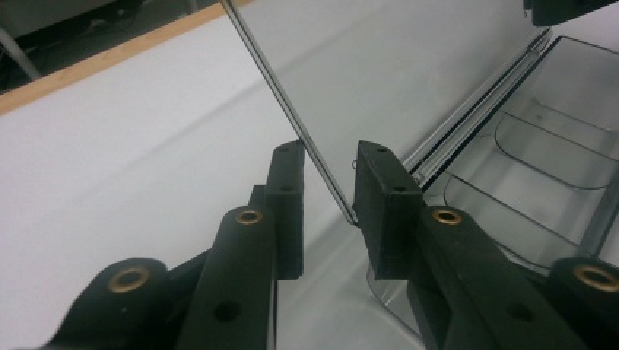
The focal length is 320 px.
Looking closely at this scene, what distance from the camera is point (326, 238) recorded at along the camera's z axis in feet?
0.515

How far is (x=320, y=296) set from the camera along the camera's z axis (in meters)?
0.139

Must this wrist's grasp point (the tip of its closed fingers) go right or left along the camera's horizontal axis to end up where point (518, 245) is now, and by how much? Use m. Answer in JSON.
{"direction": "right", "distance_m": 0.089}

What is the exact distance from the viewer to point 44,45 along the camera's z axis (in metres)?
1.592

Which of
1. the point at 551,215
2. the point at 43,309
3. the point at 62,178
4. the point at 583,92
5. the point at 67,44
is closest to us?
the point at 43,309

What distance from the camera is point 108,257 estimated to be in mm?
153

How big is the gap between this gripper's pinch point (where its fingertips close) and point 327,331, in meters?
0.065

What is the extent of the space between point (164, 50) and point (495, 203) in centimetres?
27.7

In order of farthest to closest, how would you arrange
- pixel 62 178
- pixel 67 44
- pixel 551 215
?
pixel 67 44 → pixel 62 178 → pixel 551 215

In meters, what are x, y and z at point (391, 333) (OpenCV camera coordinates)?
(0.034, 0.065, 0.129)

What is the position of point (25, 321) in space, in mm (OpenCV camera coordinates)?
(-122, 63, 135)

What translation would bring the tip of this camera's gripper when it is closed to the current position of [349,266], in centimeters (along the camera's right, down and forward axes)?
(0.9, 4.0, 3.6)

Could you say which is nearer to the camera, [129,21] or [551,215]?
[551,215]

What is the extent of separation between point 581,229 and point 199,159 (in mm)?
206

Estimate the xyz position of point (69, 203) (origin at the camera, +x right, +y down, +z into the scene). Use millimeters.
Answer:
(-133, 16, 174)

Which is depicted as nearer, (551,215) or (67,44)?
(551,215)

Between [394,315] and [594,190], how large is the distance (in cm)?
13.1

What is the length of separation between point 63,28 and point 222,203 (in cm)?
204.0

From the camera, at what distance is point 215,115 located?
217mm

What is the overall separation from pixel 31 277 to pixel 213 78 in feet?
0.548

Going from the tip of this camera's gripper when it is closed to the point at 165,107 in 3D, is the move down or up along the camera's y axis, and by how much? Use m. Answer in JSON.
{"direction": "up", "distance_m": 0.050}

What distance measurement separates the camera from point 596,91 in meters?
0.222

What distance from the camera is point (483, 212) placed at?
0.161m

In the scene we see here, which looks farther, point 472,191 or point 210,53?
point 210,53

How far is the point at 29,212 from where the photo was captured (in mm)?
171

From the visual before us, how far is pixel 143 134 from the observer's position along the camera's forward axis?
0.207 metres

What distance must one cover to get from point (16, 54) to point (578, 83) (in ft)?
5.335
